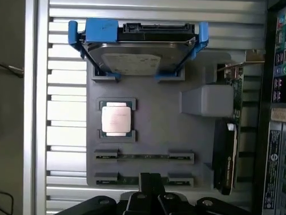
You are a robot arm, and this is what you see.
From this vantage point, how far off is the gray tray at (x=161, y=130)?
Approximately 34.0 centimetres.
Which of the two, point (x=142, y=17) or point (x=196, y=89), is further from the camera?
Point (x=142, y=17) is the more distant one.
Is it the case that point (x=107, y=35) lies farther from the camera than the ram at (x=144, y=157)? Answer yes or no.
No.
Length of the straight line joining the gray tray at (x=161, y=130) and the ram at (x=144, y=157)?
Estimated: 4.7 centimetres.
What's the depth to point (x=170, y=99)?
About 34.1 centimetres.
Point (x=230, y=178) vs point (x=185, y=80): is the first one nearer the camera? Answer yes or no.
Yes.
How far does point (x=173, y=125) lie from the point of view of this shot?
Close to 34.1 centimetres.
